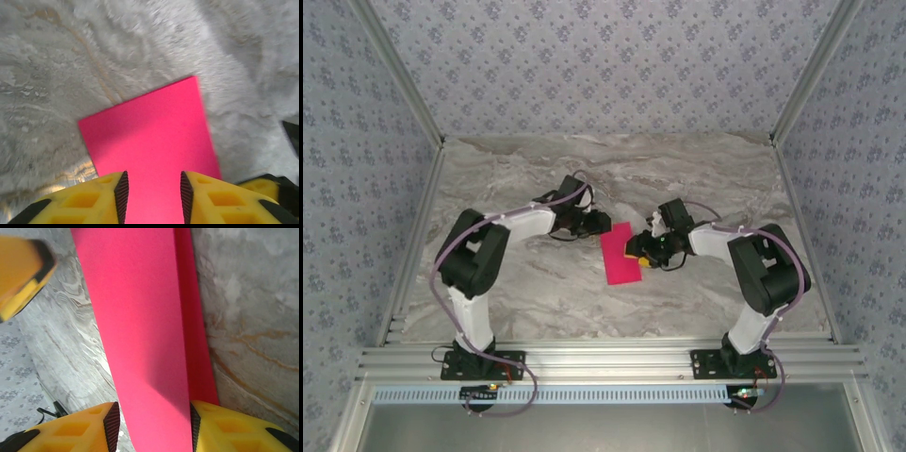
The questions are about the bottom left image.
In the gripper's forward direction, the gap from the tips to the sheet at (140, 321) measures 3 cm.
